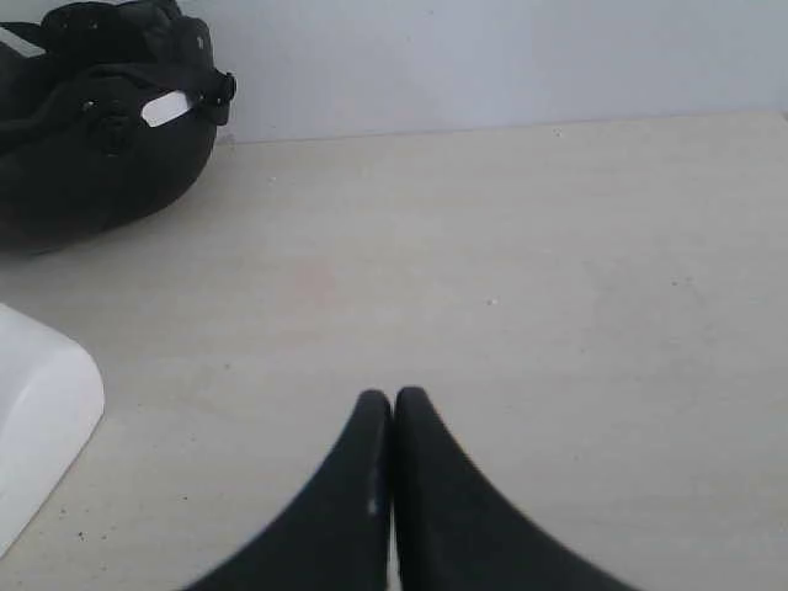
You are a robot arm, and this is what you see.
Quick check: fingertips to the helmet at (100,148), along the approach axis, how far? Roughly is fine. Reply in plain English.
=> To be level with the helmet at (100,148), the gripper must still advance 33cm.
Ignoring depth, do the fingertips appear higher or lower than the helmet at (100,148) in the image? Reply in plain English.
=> The fingertips are lower in the image.
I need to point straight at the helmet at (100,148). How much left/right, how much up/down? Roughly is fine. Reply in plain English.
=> For the TCP to aim directly at the helmet at (100,148), the required in-plane correction is 20cm to the left and 0cm up.
